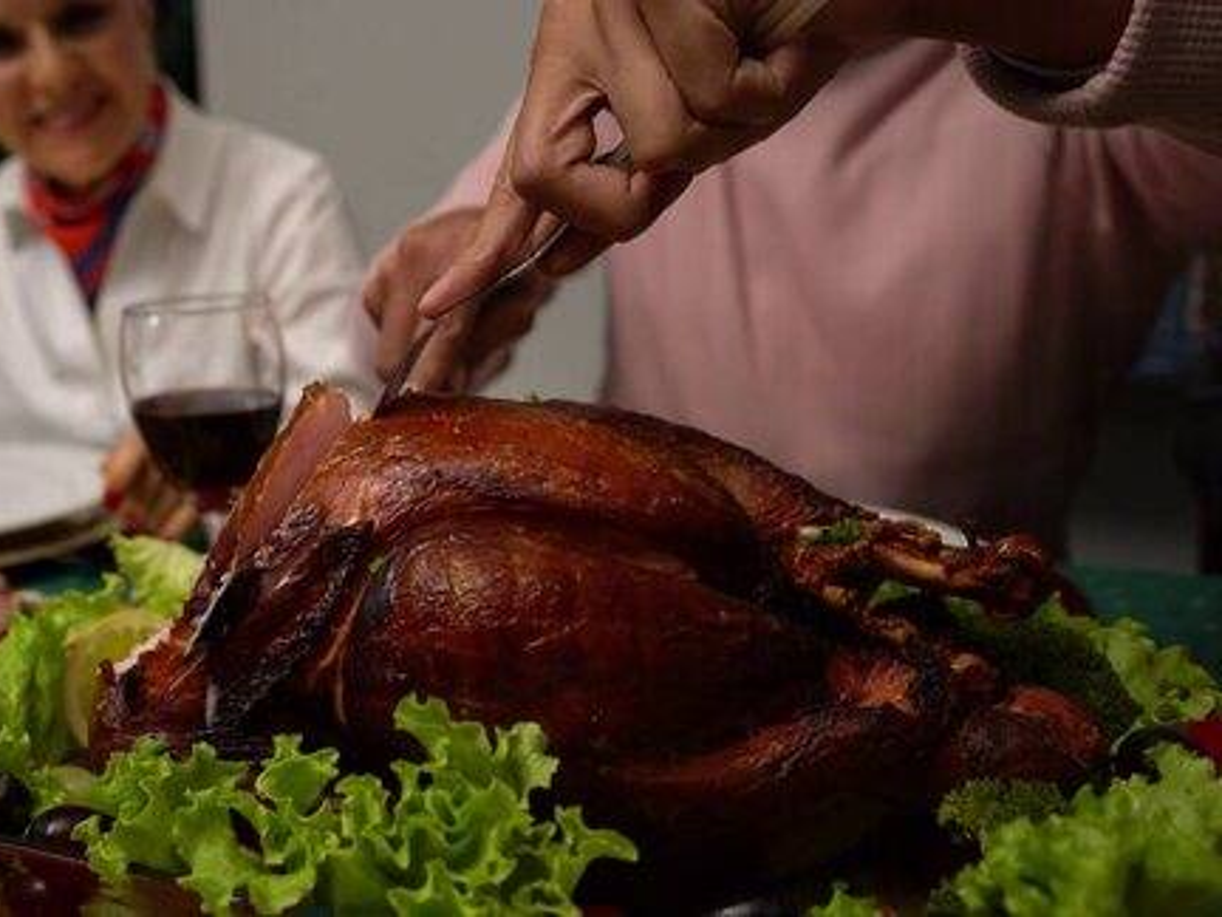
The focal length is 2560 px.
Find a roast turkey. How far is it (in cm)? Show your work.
Pixel: (603, 626)
Opposite edges: (213, 567), (1096, 728)
Apparent span = sqrt((1096 - 213)^2 + (728 - 567)^2) = 898 px
Real span ≈ 35.9 cm
Depth = focal length * real span / apparent span = 2560 * 35.9 / 898 = 102.3 cm
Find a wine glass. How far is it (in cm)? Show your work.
Pixel: (205, 389)
Opposite edges: (193, 295), (219, 527)
Apparent span = sqrt((219 - 193)^2 + (527 - 295)^2) = 233 px
Real span ≈ 13.2 cm
Depth = focal length * real span / apparent span = 2560 * 13.2 / 233 = 145.0 cm
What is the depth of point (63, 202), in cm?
227.4
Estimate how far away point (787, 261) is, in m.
1.686
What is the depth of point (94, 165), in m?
2.189
